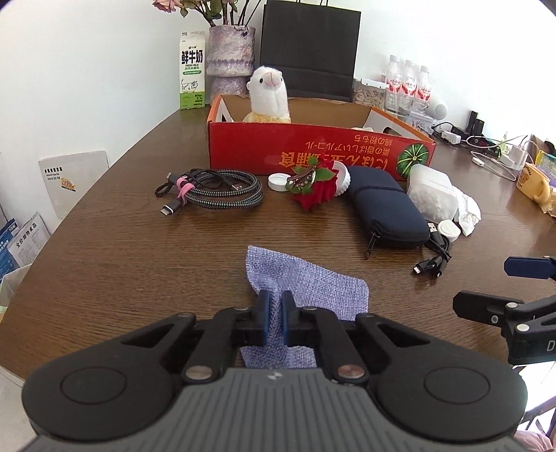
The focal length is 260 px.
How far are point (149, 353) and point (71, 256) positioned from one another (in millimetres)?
206

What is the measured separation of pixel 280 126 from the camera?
28.6cm

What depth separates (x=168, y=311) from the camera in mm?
166

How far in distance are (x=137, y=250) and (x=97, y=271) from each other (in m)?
0.042

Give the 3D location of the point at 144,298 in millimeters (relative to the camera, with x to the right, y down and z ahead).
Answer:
(-98, 49, 171)

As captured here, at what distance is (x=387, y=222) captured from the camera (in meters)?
0.219

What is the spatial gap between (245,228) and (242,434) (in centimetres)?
21.1

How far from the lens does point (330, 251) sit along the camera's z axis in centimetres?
22.8

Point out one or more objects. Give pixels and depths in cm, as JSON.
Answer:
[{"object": "lilac woven cloth", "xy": [313, 285], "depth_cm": 17.7}, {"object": "small round white charger", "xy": [448, 229], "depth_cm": 24.9}, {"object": "red fabric flower", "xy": [313, 191], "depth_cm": 25.4}, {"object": "white plush alpaca", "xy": [269, 94], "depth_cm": 31.3}, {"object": "desk", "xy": [122, 243], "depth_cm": 21.3}]

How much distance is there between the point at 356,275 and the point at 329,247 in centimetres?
3.8

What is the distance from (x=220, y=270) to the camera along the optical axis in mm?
201

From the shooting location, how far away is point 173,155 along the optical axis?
372 mm

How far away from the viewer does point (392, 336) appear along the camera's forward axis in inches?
3.14

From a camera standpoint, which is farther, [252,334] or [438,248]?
[438,248]

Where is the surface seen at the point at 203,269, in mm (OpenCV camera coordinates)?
(-57, 29, 200)

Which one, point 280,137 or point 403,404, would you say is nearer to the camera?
point 403,404

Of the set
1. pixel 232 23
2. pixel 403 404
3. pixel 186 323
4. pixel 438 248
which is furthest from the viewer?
pixel 232 23

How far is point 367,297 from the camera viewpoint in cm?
17.8
